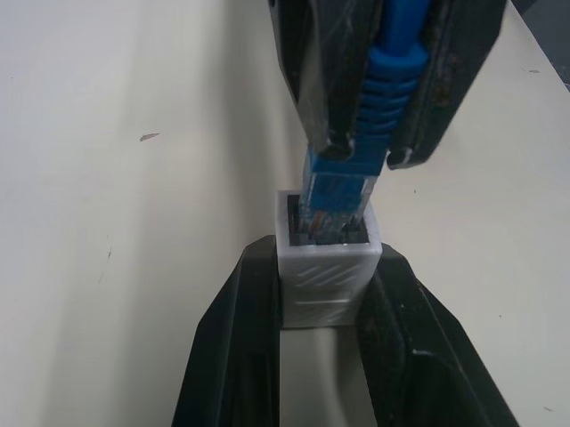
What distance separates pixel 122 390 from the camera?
8.5cm

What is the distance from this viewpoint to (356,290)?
7.7 cm

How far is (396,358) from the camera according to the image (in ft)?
0.203

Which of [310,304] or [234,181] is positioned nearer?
[310,304]

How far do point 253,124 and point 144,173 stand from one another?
0.137ft

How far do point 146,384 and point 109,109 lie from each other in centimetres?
10.0

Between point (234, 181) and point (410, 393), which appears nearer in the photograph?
point (410, 393)

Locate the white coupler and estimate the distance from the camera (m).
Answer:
(328, 267), 0.071 m

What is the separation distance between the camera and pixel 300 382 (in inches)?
3.33

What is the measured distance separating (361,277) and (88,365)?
0.234ft

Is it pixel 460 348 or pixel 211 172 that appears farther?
pixel 211 172

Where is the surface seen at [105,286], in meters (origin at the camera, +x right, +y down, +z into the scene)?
(-0.050, 0.020, 0.097)

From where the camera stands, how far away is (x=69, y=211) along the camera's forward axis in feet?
0.357

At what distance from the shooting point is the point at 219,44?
15.3cm

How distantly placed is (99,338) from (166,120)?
7.8 centimetres

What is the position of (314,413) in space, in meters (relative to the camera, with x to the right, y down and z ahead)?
(0.007, 0.046, 0.081)

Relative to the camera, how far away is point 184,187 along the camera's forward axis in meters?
0.114

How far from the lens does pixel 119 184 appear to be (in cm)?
11.4
